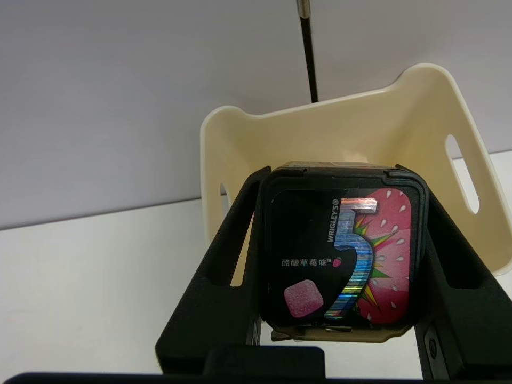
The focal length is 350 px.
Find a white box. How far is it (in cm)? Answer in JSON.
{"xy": [409, 128], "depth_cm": 20.8}
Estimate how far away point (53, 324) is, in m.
0.267
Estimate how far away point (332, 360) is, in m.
0.237
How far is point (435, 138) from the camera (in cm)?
18.8
